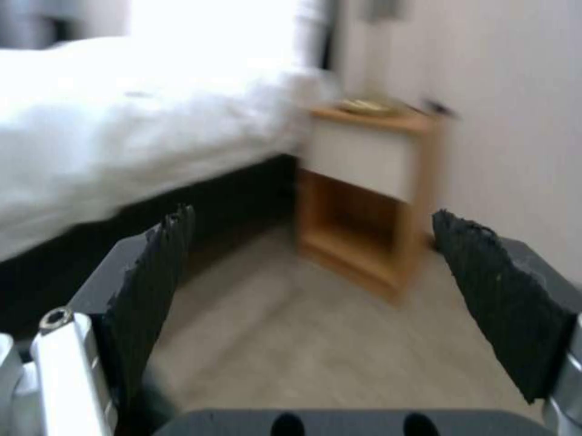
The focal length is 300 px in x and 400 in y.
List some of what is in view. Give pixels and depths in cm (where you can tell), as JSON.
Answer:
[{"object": "bed", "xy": [120, 134], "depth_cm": 61.4}, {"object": "wooden nightstand", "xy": [370, 195]}]

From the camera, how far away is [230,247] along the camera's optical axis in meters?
1.237

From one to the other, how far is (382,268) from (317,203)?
1.054ft

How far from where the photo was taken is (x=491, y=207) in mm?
1065

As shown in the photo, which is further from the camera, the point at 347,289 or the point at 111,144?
the point at 347,289

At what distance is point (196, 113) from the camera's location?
75.6cm

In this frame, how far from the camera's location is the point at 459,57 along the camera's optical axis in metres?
1.044

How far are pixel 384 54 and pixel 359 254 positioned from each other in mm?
628

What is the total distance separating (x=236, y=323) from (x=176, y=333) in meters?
0.175

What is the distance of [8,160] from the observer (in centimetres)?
48.3

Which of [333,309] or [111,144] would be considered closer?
[111,144]

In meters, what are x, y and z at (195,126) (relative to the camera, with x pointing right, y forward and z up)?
(-0.245, 0.754, 0.173)

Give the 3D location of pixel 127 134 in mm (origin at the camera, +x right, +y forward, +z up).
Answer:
(-348, 627, 132)

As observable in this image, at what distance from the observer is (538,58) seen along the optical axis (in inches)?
35.97

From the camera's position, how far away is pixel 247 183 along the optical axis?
1023 millimetres

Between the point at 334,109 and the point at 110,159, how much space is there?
2.228 ft

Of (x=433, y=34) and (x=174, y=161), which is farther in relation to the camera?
(x=433, y=34)

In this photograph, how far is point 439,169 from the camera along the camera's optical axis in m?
1.065
